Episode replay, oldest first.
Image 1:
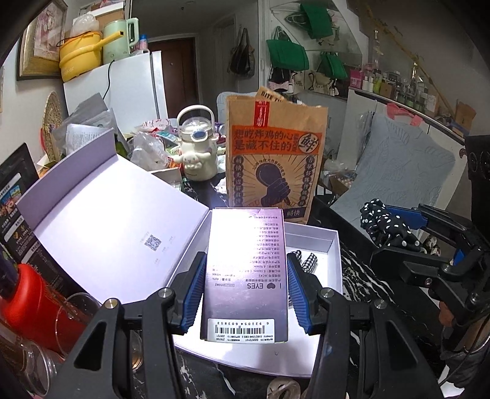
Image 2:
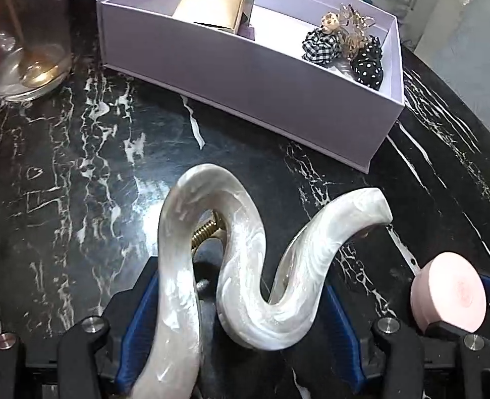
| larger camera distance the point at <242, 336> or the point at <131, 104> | point at <131, 104> |
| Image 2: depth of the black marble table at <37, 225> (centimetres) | 13.7 |
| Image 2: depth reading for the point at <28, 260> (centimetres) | 12.6 |
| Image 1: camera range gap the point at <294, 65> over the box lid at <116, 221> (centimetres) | 116.7 |
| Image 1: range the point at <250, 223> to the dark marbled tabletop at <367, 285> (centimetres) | 27.4 |
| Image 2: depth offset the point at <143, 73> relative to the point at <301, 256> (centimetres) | 11.8 |
